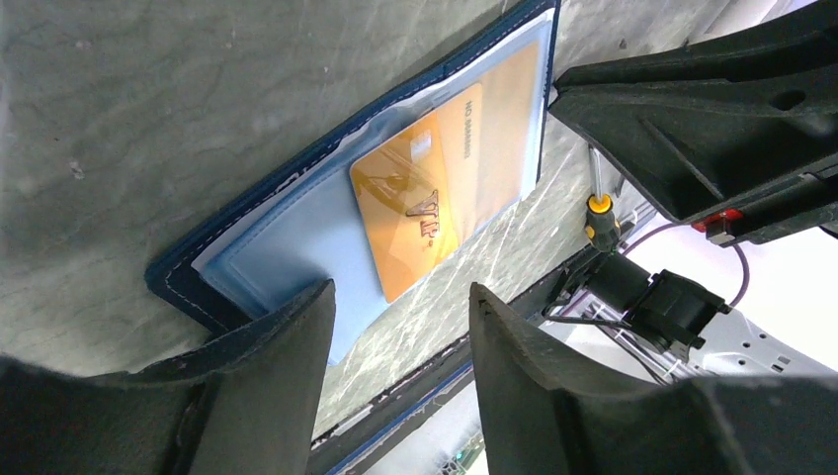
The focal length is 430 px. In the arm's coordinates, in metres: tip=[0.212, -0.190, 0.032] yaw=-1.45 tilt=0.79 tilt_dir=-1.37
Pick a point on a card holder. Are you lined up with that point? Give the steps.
Card holder: pixel (284, 241)
Where the gripper would land, going straight down: (365, 260)
Offset right in the picture ≈ -0.026 m
Offset up in the picture ≈ 0.028 m
Picture right, in the arm's axes = (cos(yaw), sin(yaw)) = (cos(-1.45), sin(-1.45)) = (0.121, -0.993)
Picture up, in the arm's axes = (-sin(yaw), cos(yaw)) = (0.993, 0.121)
Move = offset right × picture right + offset up × picture up = -0.026 × (0.121, -0.993) + 0.028 × (0.993, 0.121) = (0.025, 0.029) m
New position = tip + move = (0.212, -0.190) + (0.025, 0.029) = (0.237, -0.161) m
Distance to move = √(0.025² + 0.029²) = 0.038 m
Lined up (within 0.02 m)? 0.038 ≥ 0.02, so no
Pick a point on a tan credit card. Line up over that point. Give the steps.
Tan credit card: pixel (399, 180)
Where the gripper would land, going straight down: (365, 260)
Offset right in the picture ≈ 0.019 m
Offset up in the picture ≈ 0.028 m
Picture right, in the arm's axes = (cos(yaw), sin(yaw)) = (cos(-1.45), sin(-1.45)) = (0.121, -0.993)
Picture up, in the arm's axes = (-sin(yaw), cos(yaw)) = (0.993, 0.121)
Move = offset right × picture right + offset up × picture up = 0.019 × (0.121, -0.993) + 0.028 × (0.993, 0.121) = (0.030, -0.015) m
New position = tip + move = (0.212, -0.190) + (0.030, -0.015) = (0.242, -0.205) m
Distance to move = √(0.030² + (-0.015)²) = 0.034 m
Lined up already (within 0.02 m)? 0.034 ≥ 0.02, so no
